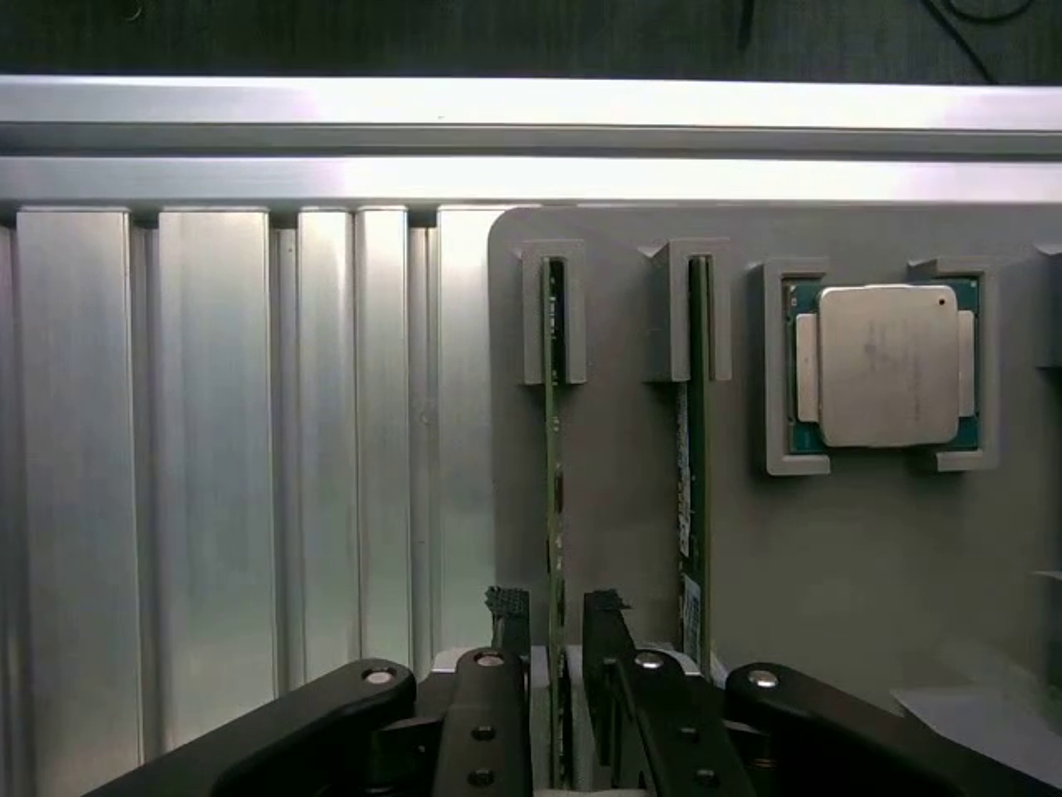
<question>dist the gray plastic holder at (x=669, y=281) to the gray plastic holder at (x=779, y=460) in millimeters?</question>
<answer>57</answer>
